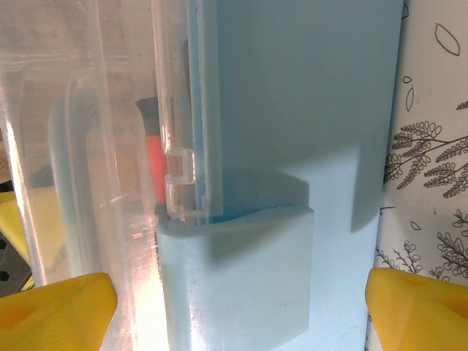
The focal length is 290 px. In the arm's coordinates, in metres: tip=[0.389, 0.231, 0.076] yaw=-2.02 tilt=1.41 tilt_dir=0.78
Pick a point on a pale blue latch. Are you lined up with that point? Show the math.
Pale blue latch: at (234, 278)
Spot straight below the gripper: (293, 278)
Gap right in the picture ~ 0.012 m (as if seen from straight overhead; perspective puts the point's pixel left of the landing spot)
Gap up in the picture ~ 0.008 m
Picture right, in the arm's axes = (cos(yaw), sin(yaw)) = (cos(-2.02), sin(-2.02)) = (-0.434, -0.901)
Picture up, in the arm's axes = (-sin(yaw), cos(yaw)) = (0.901, -0.434)
Move = gap right * picture right + gap up * picture up = 0.012 * (-0.434, -0.901) + 0.008 * (0.901, -0.434) = (0.002, -0.014) m
New position = tip + move = (0.389, 0.231) + (0.002, -0.014) = (0.391, 0.217) m
Distance to move = sqrt(0.002**2 + (-0.014)**2) = 0.014 m
Lined up (within 0.02 m)? 0.014 < 0.02, so yes
